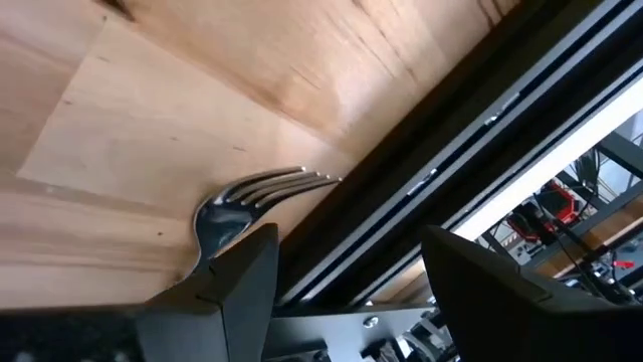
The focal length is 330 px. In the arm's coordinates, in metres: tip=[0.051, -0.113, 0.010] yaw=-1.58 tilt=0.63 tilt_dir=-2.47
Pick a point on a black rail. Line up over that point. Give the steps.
Black rail: pixel (432, 172)
Spot straight below the gripper: (328, 184)
Offset right in the image ≈ 0.040 m
Offset up in the image ≈ -0.001 m
Image right, in the arm's axes = (cos(yaw), sin(yaw)) = (cos(-1.58), sin(-1.58)) = (-0.009, -1.000)
Image up, in the arm's axes = (-sin(yaw), cos(yaw)) = (1.000, -0.009)
Move = offset right · image right + offset up · image up = 0.040 · (-0.009, -1.000) + (-0.001) · (1.000, -0.009) = (-0.001, -0.040) m
Target = tip + move = (0.051, -0.113) + (-0.001, -0.040) = (0.050, -0.153) m
Length of the move = √((-0.001)² + (-0.040)²) = 0.040 m
Lined up before moving (within 0.02 m)? 0.040 ≥ 0.02, so no
